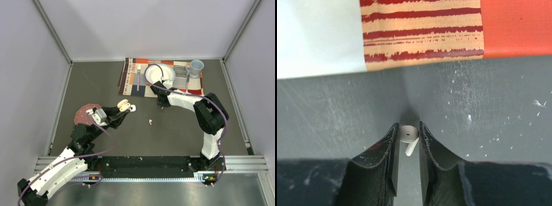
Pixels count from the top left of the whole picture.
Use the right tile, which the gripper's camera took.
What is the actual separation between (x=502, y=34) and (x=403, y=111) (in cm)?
10.3

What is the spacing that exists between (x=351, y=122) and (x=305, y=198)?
0.433 feet

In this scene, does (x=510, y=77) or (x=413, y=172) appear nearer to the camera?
(x=510, y=77)

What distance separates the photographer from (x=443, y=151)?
87 mm

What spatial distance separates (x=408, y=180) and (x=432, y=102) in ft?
0.287

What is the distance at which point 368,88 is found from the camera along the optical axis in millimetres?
147

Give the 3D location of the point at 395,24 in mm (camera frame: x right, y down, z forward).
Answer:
(-14, -61, 127)

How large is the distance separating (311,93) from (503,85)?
170 millimetres

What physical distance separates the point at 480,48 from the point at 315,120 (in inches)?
6.16

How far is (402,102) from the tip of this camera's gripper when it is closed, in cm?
2.3

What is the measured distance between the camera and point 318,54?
133mm

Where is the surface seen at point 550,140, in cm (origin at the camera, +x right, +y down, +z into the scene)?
(13.5, 3.6, 16.5)

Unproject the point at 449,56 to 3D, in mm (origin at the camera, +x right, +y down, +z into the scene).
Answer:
(28, -37, 131)

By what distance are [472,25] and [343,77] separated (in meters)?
0.113

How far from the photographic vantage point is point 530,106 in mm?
155

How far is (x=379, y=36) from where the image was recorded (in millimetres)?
128

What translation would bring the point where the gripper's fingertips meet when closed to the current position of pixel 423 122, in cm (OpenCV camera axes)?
(1.2, -0.3, 0.8)

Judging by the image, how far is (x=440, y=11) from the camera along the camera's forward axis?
0.126m

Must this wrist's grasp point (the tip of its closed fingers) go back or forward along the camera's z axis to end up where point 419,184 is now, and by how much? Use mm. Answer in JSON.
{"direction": "forward", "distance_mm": 28}

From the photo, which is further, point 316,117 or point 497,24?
point 316,117

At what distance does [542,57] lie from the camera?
0.469 ft

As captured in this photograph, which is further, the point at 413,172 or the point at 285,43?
the point at 413,172

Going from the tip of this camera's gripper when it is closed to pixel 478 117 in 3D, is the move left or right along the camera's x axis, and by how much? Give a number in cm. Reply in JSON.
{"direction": "right", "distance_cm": 6.4}

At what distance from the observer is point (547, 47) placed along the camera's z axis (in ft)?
0.439

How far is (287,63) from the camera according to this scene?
0.136 metres
